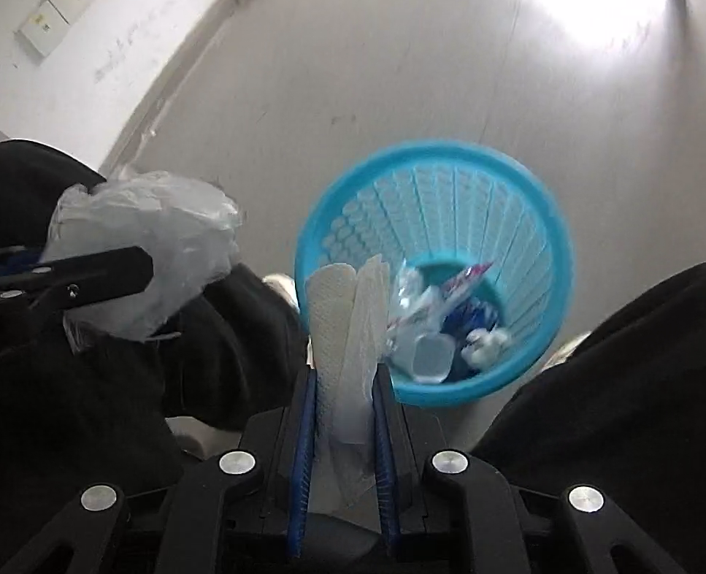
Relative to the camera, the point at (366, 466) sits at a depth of 11.9 centimetres.
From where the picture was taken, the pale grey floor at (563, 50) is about 75.1 centimetres away.
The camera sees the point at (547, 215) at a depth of 41.4 centimetres.
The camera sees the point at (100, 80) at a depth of 79.7 centimetres.
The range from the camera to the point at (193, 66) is 99.3 centimetres.
